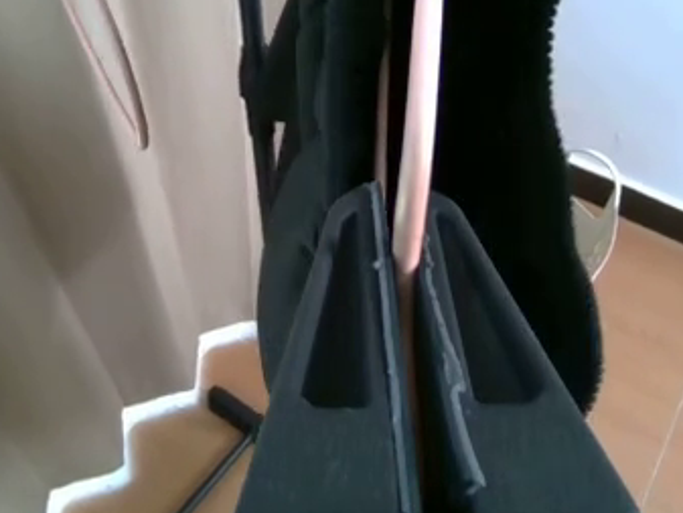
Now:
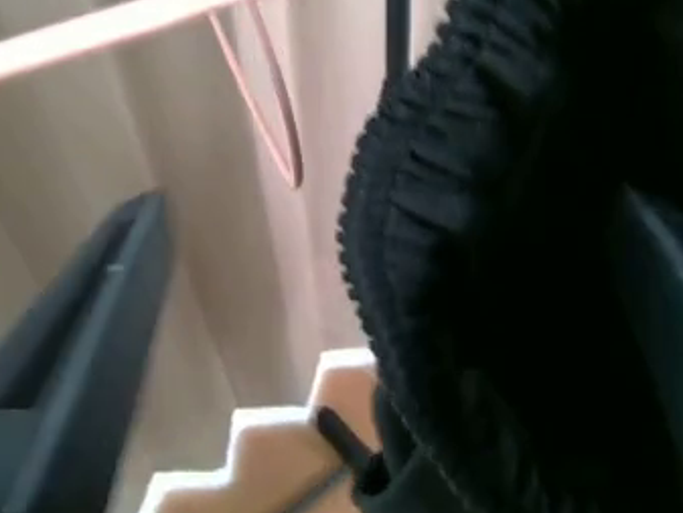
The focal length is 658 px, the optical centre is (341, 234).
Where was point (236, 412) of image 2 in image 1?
[124, 411]
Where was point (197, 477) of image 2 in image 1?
[96, 483]
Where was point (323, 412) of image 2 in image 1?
[212, 392]
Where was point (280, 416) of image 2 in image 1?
[169, 404]
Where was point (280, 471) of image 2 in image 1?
[180, 457]
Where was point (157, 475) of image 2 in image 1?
[54, 492]
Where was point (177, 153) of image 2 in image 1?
[27, 148]
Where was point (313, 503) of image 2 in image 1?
[219, 481]
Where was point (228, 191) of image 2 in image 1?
[85, 182]
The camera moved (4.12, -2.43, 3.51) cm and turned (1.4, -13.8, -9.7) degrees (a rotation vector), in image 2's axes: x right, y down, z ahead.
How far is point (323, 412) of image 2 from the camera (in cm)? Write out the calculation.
In image 1: (212, 392)
Lens distortion: small
Corrected for the turn = (212, 392) rotated by (-1.4, 13.8, 9.7) degrees = (345, 395)
Shift in x = 345 − 323 = 22 px
Pixels from centre = 345 − 341 = 4 px
Depth = (focal length × move right − pixels from centre × move ahead) ÷ shift = (658 × 4.12 − 4 × 3.51) ÷ 22 = (2710.96 − 14.04) ÷ 22 = 2696.92 ÷ 22 = 122.6 cm
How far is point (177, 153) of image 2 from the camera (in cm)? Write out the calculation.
In image 1: (27, 148)
Lens distortion: small
Corrected for the turn = (27, 148) rotated by (-1.4, 13.8, 9.7) degrees = (220, 135)
Shift in x = 220 − 177 = 43 px
Pixels from centre = 220 − 341 = -121 px
Depth = (focal length × move right − pixels from centre × move ahead) ÷ shift = (658 × 4.12 − (-121) × 3.51) ÷ 43 = (2710.96 − (-424.71)) ÷ 43 = 3135.67 ÷ 43 = 72.9 cm
